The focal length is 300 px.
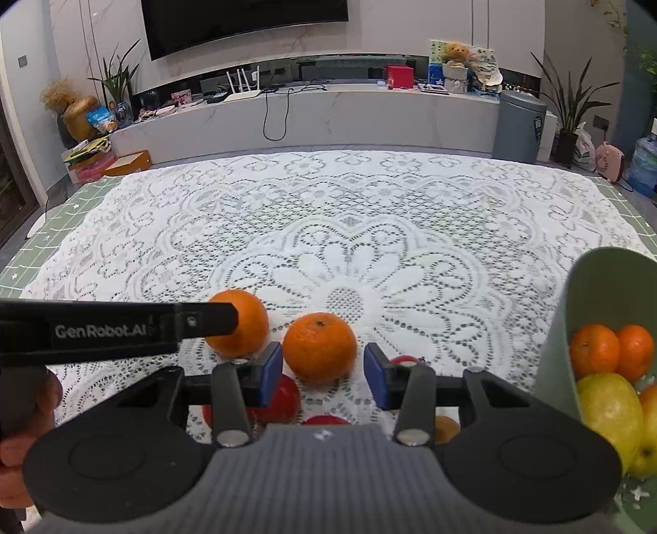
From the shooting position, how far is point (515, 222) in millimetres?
298

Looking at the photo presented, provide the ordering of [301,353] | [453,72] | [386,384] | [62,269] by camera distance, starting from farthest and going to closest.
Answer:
[453,72] → [62,269] → [301,353] → [386,384]

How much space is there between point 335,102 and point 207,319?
5.089 feet

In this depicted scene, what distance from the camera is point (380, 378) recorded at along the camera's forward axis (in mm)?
104

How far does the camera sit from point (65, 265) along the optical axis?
0.31 m

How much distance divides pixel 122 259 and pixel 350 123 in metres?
1.45

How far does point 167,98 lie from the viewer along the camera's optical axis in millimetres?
1691

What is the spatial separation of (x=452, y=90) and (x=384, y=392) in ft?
5.79

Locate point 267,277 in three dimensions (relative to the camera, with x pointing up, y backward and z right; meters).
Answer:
(-0.001, -0.264, -0.049)

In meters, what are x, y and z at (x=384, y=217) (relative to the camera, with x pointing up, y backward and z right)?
(0.063, -0.318, 0.065)

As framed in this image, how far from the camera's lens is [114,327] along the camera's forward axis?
8.0 centimetres

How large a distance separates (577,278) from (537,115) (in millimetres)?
1446

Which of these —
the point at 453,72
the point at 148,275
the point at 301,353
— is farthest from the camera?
the point at 453,72

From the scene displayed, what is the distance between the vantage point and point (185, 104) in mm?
1608

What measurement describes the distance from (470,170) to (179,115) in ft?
5.61

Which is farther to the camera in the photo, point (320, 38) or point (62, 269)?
point (320, 38)

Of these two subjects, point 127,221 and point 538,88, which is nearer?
point 127,221

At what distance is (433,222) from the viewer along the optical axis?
30.6cm

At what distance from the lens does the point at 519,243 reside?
0.887ft

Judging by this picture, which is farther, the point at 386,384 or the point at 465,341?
the point at 465,341

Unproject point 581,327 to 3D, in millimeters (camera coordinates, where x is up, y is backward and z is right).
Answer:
(-37, -162, 186)

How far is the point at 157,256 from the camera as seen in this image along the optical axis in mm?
302

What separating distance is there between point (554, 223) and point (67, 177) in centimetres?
294.4
